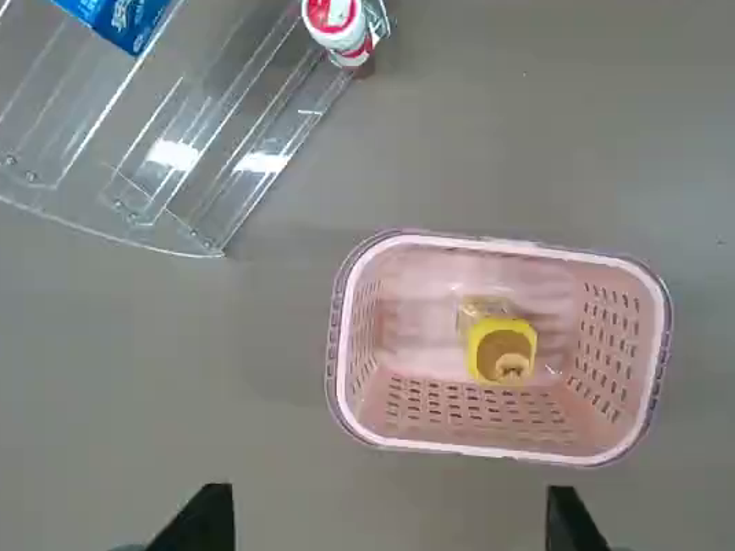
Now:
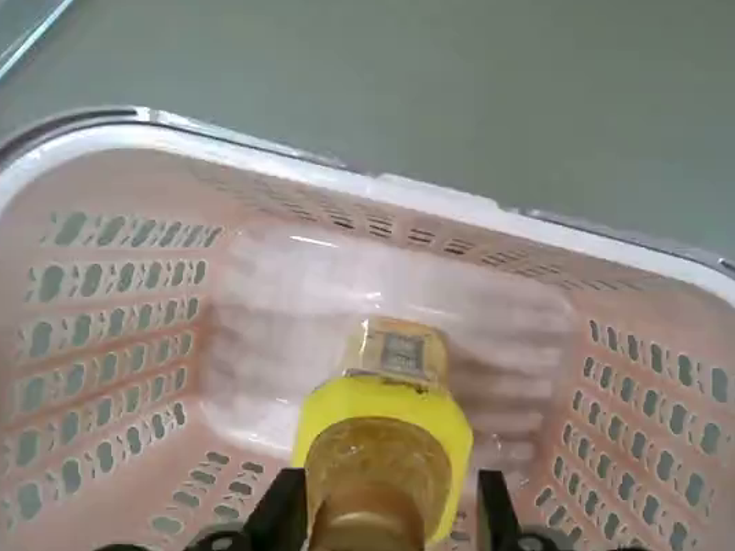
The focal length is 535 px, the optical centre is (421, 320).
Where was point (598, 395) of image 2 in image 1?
[591, 320]
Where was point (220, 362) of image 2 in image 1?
[388, 330]
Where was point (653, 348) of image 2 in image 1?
[613, 292]
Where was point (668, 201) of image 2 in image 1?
[621, 211]
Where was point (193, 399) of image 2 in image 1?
[378, 351]
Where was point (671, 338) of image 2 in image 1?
[617, 287]
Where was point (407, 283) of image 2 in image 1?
[484, 275]
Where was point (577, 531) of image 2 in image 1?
[588, 389]
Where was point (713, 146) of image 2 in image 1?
[642, 177]
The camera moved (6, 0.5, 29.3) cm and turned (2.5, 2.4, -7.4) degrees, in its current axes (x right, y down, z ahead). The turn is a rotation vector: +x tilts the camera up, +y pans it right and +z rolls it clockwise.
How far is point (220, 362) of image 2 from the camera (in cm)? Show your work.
In image 1: (388, 330)
Lens distortion: small
Without the rotation = (388, 330) rotated by (-2.5, -2.4, 7.4) degrees = (363, 348)
Parallax in x = 363 − 220 = 143 px
Pixels from centre = 363 − 421 = -58 px
Depth = (focal length × move right − pixels from centre × move ahead) / parallax = (535 × 6 − (-58) × 29.3) / 143 = (3210 − (-1699.4)) / 143 = 4909.4 / 143 = 34.3 cm
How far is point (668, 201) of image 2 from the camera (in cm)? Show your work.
In image 1: (621, 211)
Lens distortion: small
Without the rotation = (621, 211) rotated by (-2.5, -2.4, 7.4) degrees = (605, 261)
Parallax in x = 605 − 668 = -63 px
Pixels from centre = 605 − 421 = 184 px
Depth = (focal length × move right − pixels from centre × move ahead) / parallax = (535 × 6 − 184 × 29.3) / (-63) = (3210 − 5391.2) / (-63) = -2181.2 / (-63) = 34.6 cm
